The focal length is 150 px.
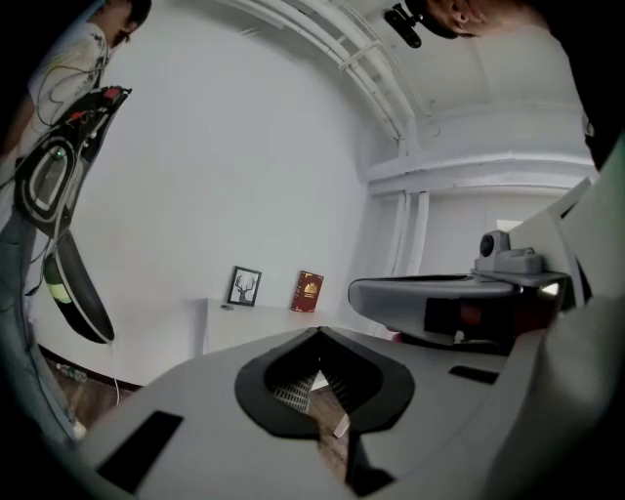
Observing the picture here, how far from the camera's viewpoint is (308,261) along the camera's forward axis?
1.00 metres

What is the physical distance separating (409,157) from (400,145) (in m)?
0.59

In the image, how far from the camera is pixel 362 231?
136.3 centimetres

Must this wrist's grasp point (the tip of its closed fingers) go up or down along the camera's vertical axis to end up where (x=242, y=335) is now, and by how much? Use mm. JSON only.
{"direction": "down", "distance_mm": 251}

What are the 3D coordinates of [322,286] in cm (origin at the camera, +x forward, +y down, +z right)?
(110.1, 26.6, 6.1)

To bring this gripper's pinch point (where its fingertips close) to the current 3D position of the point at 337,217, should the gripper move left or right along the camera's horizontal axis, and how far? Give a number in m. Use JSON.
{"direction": "right", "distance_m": 0.170}

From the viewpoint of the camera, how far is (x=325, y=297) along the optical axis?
1.13m

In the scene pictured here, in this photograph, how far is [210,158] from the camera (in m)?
0.57

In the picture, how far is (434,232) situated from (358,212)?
700 mm

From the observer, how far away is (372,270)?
1438 millimetres

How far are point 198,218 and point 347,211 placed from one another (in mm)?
1044

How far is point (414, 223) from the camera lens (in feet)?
3.56

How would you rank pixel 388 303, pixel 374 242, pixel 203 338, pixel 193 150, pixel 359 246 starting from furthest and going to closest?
pixel 374 242 → pixel 359 246 → pixel 203 338 → pixel 193 150 → pixel 388 303

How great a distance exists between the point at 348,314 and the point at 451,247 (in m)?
1.09

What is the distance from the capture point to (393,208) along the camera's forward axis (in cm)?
145.8

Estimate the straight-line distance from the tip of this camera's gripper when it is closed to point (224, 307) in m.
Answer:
0.70

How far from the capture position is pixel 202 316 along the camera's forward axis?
1.996ft

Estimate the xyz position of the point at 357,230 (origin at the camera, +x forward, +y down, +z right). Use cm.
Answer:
(131.0, -19.1, 39.5)

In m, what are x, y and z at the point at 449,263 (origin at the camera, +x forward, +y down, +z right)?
(0.921, 0.090, 1.063)

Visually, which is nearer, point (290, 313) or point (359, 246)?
point (290, 313)

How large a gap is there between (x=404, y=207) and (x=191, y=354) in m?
1.83

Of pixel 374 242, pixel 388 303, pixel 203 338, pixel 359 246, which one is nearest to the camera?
pixel 388 303

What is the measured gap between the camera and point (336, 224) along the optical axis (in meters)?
1.14

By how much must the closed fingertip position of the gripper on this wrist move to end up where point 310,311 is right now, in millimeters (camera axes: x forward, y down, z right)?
(876, 361, -41)

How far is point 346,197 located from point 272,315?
103.5cm

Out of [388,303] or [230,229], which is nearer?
[388,303]

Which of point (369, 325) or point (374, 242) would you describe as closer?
point (369, 325)
